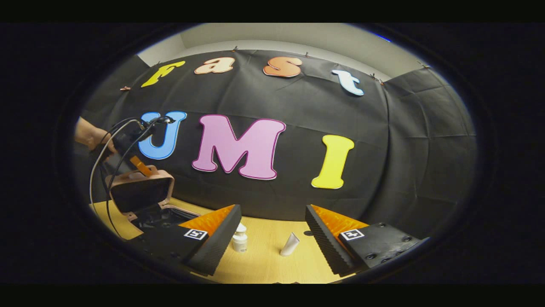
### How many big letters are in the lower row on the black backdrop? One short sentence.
There are three letters in the lower row.

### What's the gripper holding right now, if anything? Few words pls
Nothing, the jaws are empty.

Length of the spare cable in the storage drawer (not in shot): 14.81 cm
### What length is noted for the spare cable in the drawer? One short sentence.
The spare cable is noted as 14.81 cm long.

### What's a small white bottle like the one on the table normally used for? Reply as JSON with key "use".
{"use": "storing and dispensing small contents such as pills or liquids"}

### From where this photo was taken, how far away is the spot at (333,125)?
0.519 m

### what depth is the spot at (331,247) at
0.063 m

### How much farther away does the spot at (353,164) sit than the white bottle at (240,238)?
0.235 m

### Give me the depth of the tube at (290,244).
0.332 m

